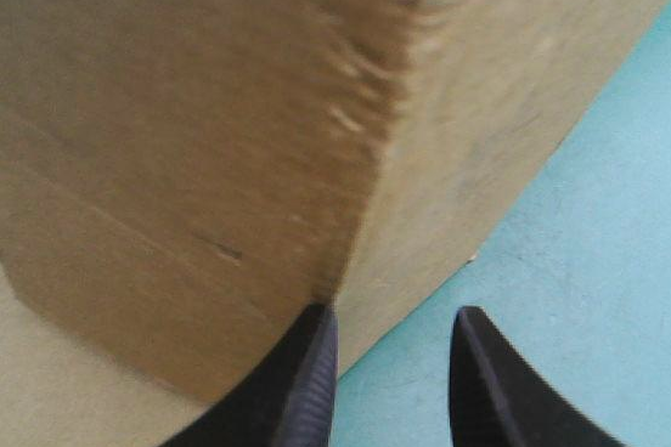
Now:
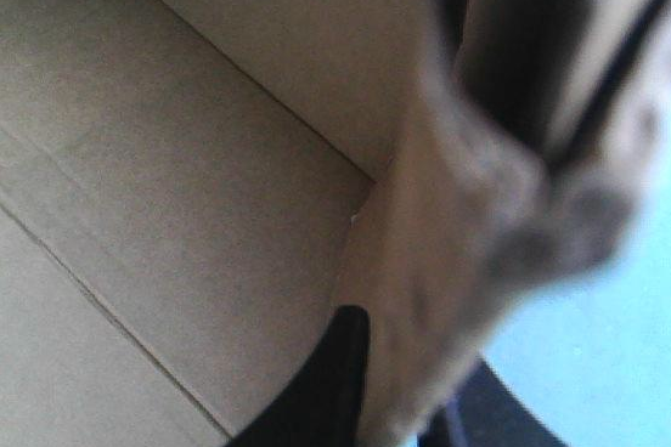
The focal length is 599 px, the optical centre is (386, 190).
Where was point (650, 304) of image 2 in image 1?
[606, 274]
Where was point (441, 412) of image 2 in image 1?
on the gripper
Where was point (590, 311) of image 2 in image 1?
[552, 277]
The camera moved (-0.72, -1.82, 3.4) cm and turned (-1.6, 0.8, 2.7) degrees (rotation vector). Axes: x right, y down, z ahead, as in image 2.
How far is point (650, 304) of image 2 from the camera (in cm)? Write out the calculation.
Match in image 1: (606, 274)
Lens distortion: small
With the camera's turn undone = (606, 274) rotated by (1.6, -0.8, -2.7) degrees = (599, 246)
Disparity in y = 246 − 304 = -58 px
Pixels from centre = 246 − 190 = 56 px
Depth = (focal length × move down − pixels from centre × move ahead) ÷ disparity = (599 × (-1.82) − 56 × 3.4) ÷ (-58) = (-1090.18 − 190.4) ÷ (-58) = -1280.58 ÷ (-58) = 22.1 cm
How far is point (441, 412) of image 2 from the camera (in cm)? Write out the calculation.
Match in image 1: it moves with the camera, so can't triangulate
Depth ≈ 8.1 cm
